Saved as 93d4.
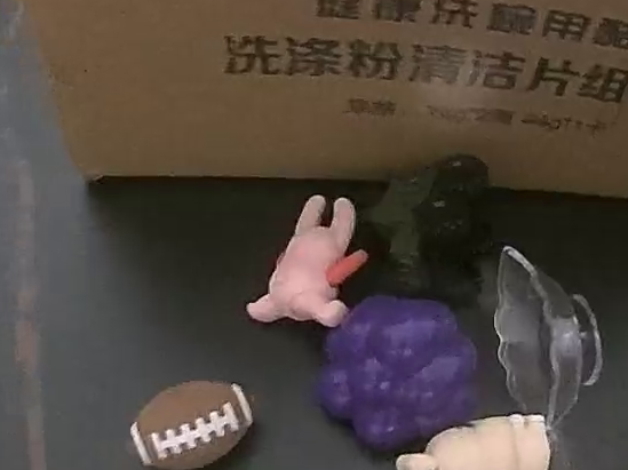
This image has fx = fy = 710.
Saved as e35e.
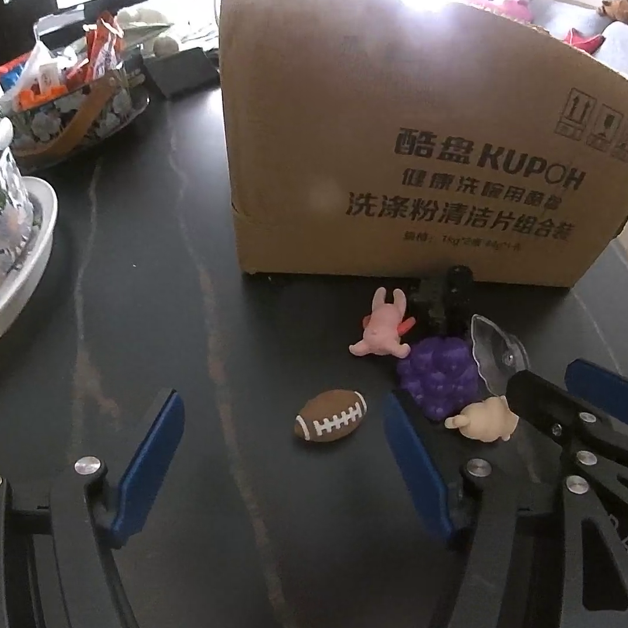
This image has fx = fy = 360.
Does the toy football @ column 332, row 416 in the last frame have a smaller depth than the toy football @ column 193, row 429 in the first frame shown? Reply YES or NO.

YES

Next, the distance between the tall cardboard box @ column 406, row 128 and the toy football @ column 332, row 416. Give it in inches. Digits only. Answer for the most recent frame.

4.6

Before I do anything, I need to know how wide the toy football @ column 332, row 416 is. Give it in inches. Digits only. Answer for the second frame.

1.1

